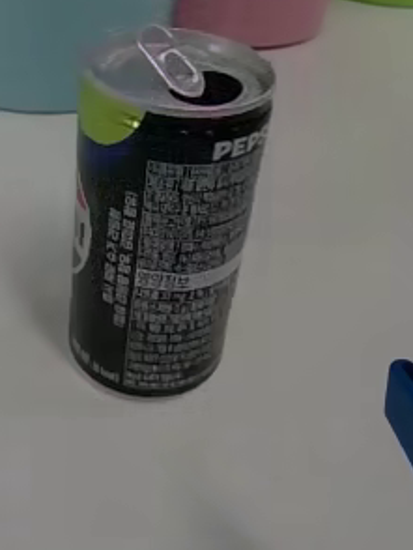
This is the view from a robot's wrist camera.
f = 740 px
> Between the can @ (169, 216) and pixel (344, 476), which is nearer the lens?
That's the can @ (169, 216).
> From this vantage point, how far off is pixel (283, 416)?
Estimated at 9.4 in.
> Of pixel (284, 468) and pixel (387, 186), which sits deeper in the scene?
That's pixel (387, 186).
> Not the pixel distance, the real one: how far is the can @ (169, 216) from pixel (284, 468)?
It's about 3.3 in.
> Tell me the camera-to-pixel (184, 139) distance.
7.0 in or so.
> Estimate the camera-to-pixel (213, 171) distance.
Pixel (213, 171) sits about 7.3 in away.
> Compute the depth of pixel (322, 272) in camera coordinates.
11.8 in.
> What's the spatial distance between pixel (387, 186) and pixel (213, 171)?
approx 7.6 in
